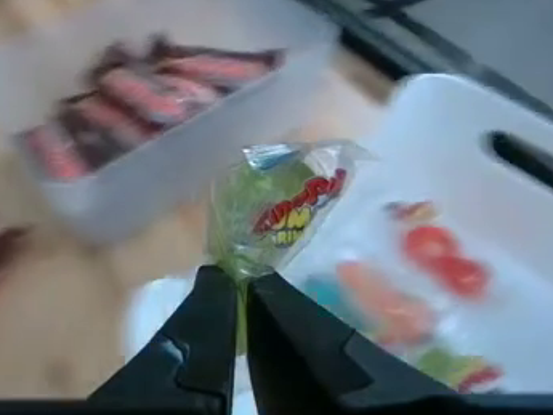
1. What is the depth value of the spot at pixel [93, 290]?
Depth: 0.267 metres.
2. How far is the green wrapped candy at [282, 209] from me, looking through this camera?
Roughly 0.129 metres from the viewpoint.
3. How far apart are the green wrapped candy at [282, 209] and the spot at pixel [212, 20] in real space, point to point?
0.277 metres
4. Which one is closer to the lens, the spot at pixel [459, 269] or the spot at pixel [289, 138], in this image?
The spot at pixel [459, 269] is nearer.
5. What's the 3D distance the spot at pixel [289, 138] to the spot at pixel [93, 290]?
0.156 metres or so.
